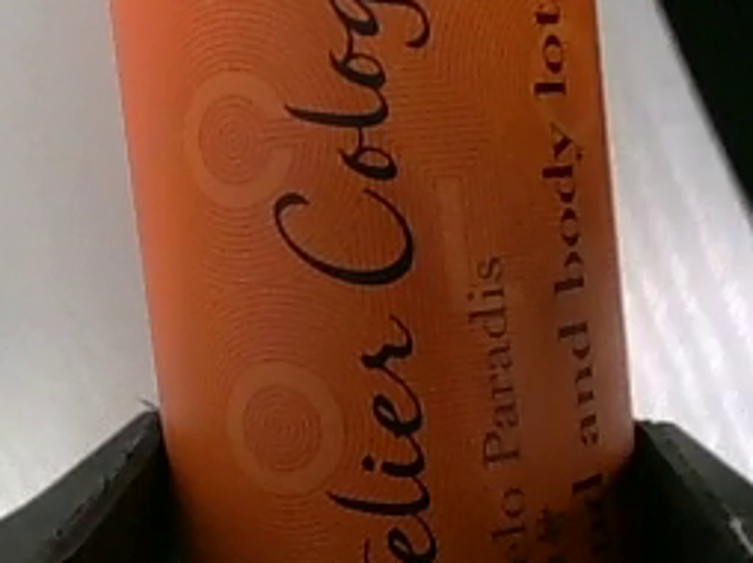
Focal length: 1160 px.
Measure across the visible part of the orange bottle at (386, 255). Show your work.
Actual size ≈ 5.0 cm
Edge pixels: (147, 282), (616, 230)
Size in the image = √((616 − 147)² + (282 − 230)²) = 472 px
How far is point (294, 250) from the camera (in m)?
0.110
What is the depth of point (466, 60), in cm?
11.0
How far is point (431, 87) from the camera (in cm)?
10.9
